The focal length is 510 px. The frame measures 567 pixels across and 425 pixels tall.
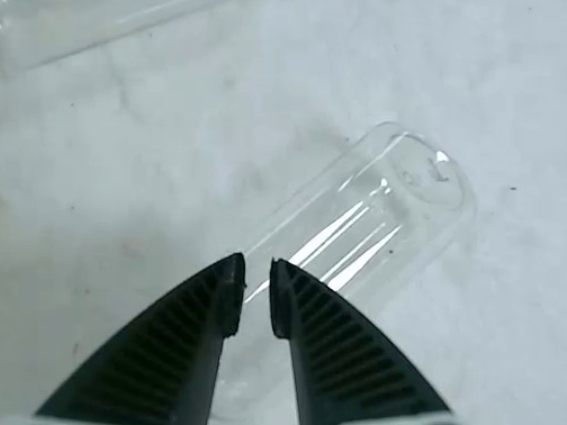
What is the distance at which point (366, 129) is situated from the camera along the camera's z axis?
7.29 inches

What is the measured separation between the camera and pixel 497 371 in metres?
0.176

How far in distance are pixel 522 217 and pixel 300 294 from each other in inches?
4.17

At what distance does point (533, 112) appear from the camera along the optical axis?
0.642 feet

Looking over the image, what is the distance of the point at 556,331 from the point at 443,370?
0.043 metres

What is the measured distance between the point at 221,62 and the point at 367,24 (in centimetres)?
5.7

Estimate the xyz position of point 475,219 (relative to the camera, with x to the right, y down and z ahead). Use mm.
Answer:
(68, 3, 185)

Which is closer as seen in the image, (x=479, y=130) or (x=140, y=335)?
(x=140, y=335)

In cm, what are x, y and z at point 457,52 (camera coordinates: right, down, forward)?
(6.5, -6.0, 19.6)

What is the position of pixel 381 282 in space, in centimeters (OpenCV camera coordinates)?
(3.4, 2.4, 17.6)

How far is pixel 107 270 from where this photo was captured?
0.538 feet

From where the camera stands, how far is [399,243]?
180 millimetres

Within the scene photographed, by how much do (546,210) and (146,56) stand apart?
153mm

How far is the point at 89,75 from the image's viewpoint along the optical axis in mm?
174

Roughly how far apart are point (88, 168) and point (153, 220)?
2.8 centimetres

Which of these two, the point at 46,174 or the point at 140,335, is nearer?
the point at 140,335

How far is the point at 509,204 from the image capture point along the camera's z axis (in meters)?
0.188

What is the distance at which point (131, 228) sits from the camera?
16.7cm

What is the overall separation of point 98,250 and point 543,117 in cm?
16.8

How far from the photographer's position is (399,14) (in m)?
0.195
